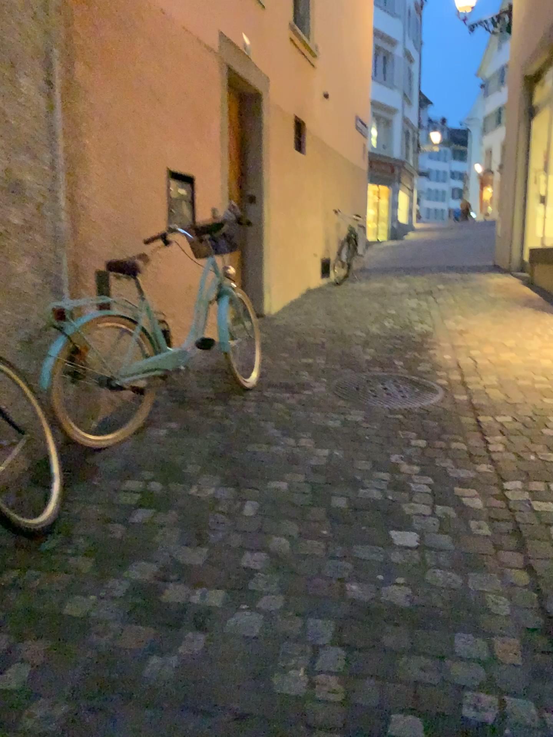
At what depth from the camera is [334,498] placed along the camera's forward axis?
7.89 ft

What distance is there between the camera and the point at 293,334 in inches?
192

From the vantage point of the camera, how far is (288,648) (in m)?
1.64

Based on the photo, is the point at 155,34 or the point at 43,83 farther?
the point at 155,34

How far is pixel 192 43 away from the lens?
4.30 meters

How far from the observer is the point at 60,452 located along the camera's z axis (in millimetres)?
2771

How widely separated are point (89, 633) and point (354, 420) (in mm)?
1808

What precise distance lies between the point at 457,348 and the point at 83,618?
3423 millimetres

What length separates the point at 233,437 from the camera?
116 inches

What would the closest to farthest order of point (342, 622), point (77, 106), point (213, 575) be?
point (342, 622) → point (213, 575) → point (77, 106)

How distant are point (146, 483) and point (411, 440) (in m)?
1.28

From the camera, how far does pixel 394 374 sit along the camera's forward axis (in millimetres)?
3908

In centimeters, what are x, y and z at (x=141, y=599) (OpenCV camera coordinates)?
(-41, 72, 184)

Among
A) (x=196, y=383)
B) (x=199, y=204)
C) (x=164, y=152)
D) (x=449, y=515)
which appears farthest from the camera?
(x=199, y=204)

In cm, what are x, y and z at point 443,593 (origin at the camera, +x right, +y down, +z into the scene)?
(51, 71, 186)

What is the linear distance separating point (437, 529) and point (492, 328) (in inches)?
124

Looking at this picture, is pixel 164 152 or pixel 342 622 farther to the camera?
pixel 164 152

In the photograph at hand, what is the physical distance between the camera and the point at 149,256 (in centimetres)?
385

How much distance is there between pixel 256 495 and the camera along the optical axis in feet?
7.94

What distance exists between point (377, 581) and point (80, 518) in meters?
1.11

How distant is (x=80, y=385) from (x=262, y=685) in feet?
6.34

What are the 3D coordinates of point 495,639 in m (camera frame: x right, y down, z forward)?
(0.60, 0.76, 1.67)

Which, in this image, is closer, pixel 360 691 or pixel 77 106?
pixel 360 691
